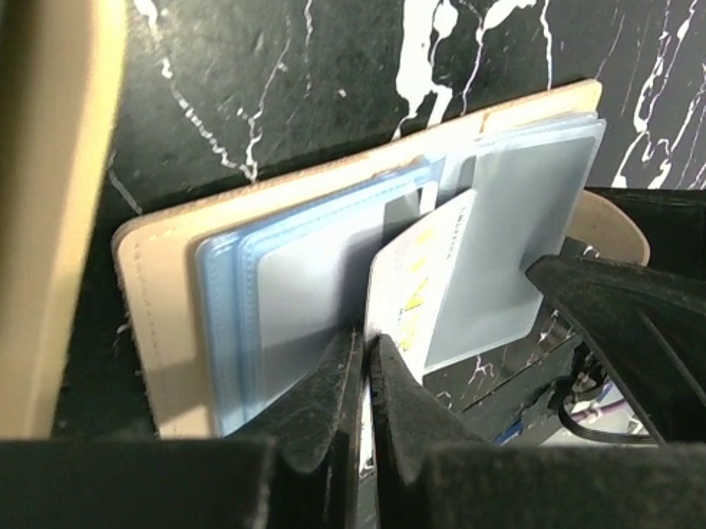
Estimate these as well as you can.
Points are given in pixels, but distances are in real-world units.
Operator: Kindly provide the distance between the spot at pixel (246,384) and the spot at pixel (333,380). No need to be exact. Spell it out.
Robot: Four centimetres.
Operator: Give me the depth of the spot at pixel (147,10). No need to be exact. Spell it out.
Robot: Nine centimetres.
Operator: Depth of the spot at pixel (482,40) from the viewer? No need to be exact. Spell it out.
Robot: Fourteen centimetres.
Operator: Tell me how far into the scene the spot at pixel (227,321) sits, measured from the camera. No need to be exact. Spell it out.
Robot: Twelve centimetres.
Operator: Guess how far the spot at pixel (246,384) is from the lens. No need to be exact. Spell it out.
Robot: Fourteen centimetres.
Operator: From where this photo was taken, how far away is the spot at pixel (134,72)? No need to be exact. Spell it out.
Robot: Nine centimetres.
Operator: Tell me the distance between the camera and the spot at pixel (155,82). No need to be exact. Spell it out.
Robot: Nine centimetres.
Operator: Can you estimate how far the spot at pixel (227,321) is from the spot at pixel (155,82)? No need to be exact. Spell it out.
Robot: Five centimetres.
